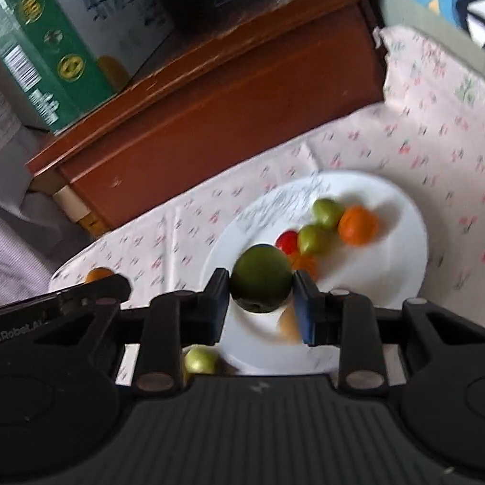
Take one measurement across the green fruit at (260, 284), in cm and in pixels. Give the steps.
True size ~ 2.9 cm
Edges: (254, 312), (269, 245)
Apparent size = sqrt((269 - 254)**2 + (312 - 245)**2) = 69 px
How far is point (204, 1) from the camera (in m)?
0.550
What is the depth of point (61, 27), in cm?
31.1
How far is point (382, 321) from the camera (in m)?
0.085
